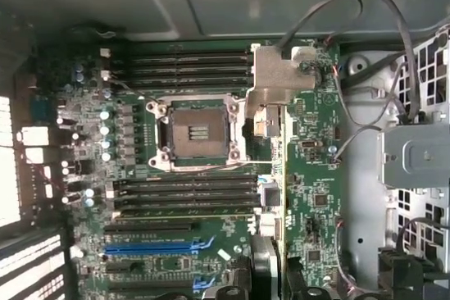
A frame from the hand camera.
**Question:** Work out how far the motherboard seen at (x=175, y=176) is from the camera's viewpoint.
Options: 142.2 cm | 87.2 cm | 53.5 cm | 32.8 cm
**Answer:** 32.8 cm

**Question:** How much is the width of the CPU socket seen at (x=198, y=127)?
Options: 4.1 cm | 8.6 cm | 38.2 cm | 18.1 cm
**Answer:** 8.6 cm

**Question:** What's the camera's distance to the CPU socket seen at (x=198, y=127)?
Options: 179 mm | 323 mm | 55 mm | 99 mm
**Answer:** 323 mm

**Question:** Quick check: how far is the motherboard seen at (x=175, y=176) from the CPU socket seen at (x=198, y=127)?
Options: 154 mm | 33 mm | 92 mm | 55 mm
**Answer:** 55 mm

